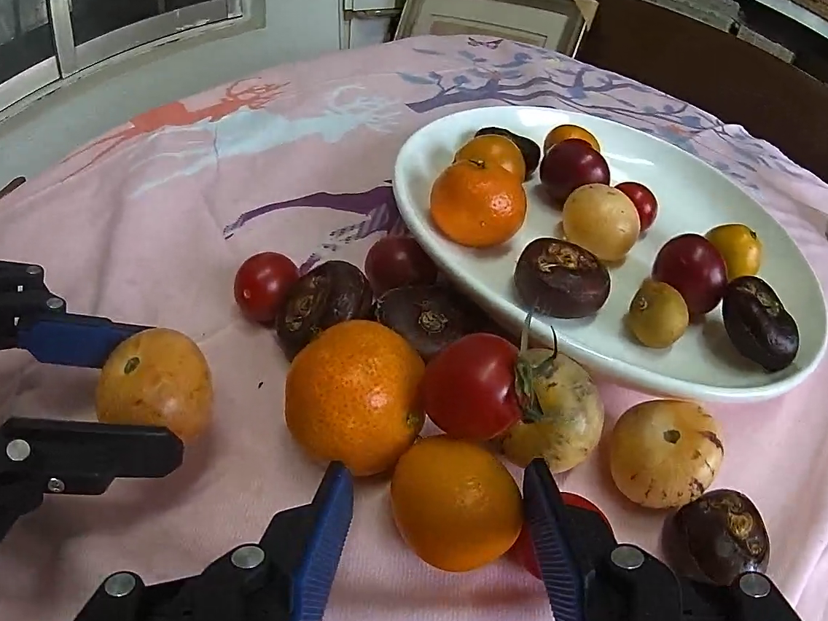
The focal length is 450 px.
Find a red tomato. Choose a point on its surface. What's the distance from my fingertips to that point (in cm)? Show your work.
Where the fingertips would meet: at (443, 483), depth ≈ 12.9 cm
Red tomato: at (466, 390), depth ≈ 11.5 cm
Ahead = object depth - fingertip depth = 11.5 - 12.9 = -1.4 cm
Right of the fingertips ≈ 0.6 cm
Down from the fingertips ≈ -2.9 cm
Total distance = √(ahead² + right² + down²) = √((-1.4)² + 0.6² + (-2.9)²) = 3.3 cm
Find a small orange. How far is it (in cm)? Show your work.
Location: (474, 202)
Edges: (432, 190), (523, 220)
Apparent span = √((523 - 432)² + (220 - 190)²) = 96 px
Real span ≈ 4.4 cm
Distance from the camera = focal length · real span / apparent span = 450 · 4.4 / 96 = 20.6 cm
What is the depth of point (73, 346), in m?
0.117
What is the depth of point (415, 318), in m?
0.165
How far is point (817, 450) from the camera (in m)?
0.158
